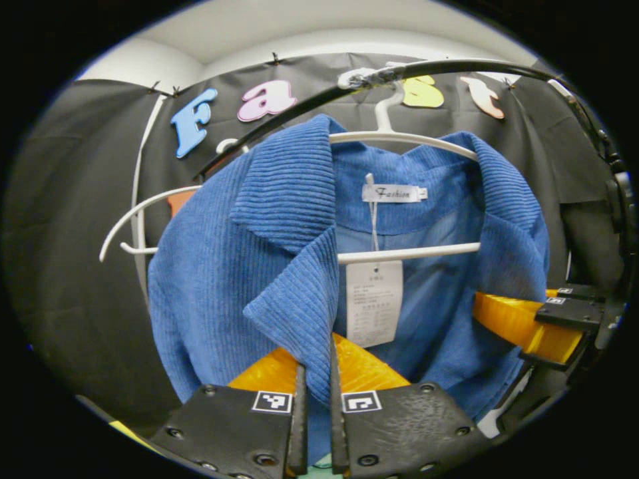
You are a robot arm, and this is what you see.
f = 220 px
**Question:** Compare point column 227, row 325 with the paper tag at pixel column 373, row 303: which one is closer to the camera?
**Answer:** Point column 227, row 325

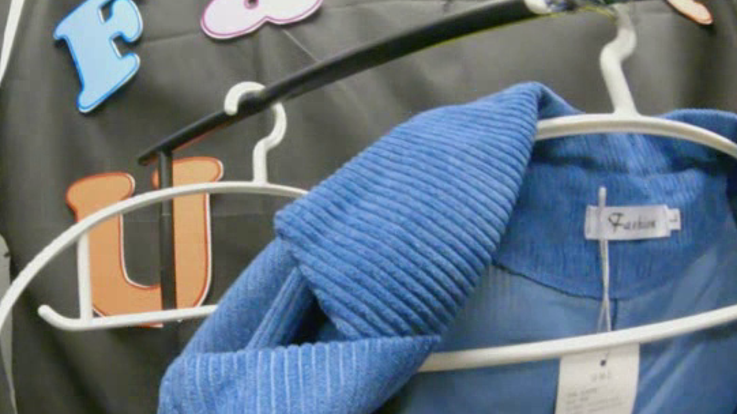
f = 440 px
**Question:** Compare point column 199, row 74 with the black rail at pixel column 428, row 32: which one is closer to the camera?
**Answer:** The black rail at pixel column 428, row 32

